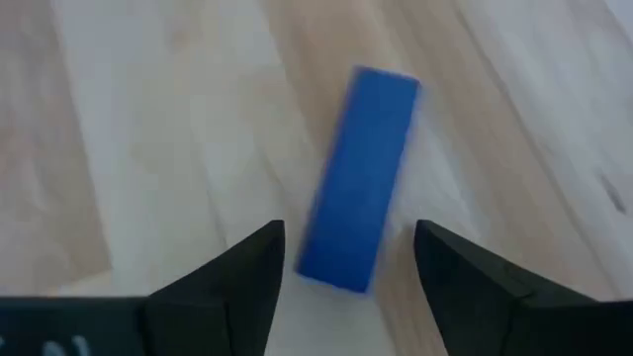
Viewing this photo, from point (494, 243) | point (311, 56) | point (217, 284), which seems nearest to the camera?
point (217, 284)

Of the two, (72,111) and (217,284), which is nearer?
(217,284)

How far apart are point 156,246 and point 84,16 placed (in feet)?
0.376

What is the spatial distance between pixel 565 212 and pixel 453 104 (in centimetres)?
5.6

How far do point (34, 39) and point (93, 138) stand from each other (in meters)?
0.061

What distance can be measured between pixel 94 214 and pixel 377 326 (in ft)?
0.382

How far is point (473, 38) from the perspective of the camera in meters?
0.131

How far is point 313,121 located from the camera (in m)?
0.128

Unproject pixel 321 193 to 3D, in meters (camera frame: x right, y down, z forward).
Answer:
(0.000, 0.004, 0.107)

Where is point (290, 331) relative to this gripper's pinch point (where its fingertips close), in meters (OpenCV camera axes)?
(-0.021, 0.034, 0.002)

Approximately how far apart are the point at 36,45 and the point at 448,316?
0.200m

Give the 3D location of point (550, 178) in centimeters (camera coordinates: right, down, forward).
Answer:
(8.4, -0.1, 11.7)

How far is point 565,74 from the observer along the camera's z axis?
0.125m

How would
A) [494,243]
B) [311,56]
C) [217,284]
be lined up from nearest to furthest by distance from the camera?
[217,284]
[494,243]
[311,56]

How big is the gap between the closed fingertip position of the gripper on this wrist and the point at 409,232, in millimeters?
23

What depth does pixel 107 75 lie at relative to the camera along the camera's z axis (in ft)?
0.455

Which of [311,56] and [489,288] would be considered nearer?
[489,288]

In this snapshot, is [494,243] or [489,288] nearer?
[489,288]

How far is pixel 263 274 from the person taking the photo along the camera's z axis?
80mm

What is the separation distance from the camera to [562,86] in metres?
0.124

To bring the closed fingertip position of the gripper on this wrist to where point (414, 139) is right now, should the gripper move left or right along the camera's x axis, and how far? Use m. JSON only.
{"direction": "right", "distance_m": 0.025}

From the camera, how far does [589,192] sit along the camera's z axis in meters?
0.115

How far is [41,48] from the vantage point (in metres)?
0.144

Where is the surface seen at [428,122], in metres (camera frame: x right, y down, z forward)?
(0.042, -0.023, 0.124)

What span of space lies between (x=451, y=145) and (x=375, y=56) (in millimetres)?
48

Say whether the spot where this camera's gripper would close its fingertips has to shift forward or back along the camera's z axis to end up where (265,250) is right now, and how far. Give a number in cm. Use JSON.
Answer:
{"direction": "back", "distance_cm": 2.8}

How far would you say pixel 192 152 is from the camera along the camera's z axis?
128 millimetres
